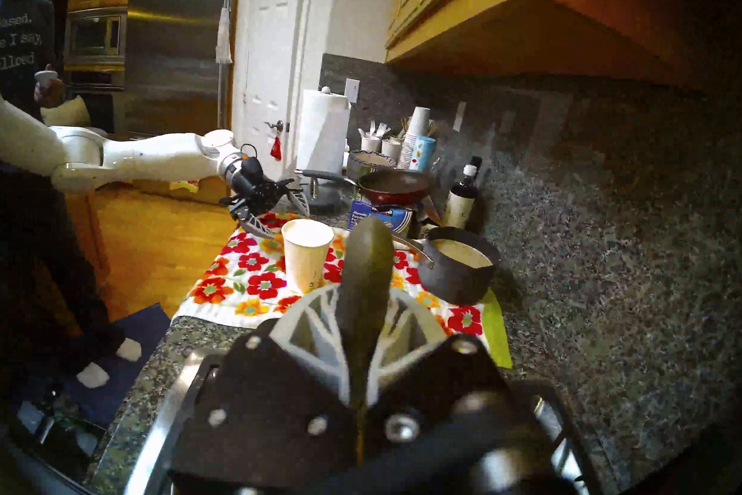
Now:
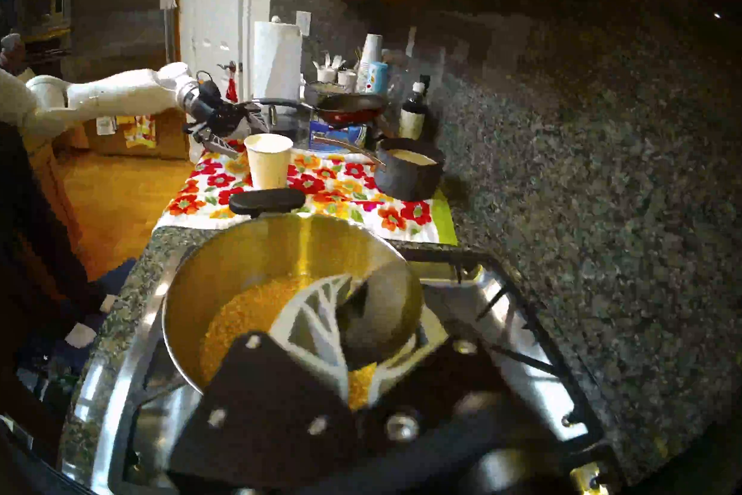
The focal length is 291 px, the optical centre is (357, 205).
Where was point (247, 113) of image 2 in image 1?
[287, 192]
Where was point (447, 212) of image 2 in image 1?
[499, 320]
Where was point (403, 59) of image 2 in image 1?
[449, 132]
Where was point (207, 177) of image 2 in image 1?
[239, 256]
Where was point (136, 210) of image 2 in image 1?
[167, 253]
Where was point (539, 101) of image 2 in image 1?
[612, 208]
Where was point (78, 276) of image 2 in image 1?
[98, 314]
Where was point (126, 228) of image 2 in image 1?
[155, 270]
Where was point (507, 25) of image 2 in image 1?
[575, 116]
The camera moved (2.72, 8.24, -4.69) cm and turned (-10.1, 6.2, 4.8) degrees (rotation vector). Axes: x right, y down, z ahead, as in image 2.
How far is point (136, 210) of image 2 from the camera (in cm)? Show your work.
In image 1: (167, 253)
Lens distortion: too large to triangulate
Estimated depth: about 176.2 cm
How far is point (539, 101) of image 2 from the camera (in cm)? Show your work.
In image 1: (612, 208)
Lens distortion: too large to triangulate
Estimated depth: about 46.0 cm
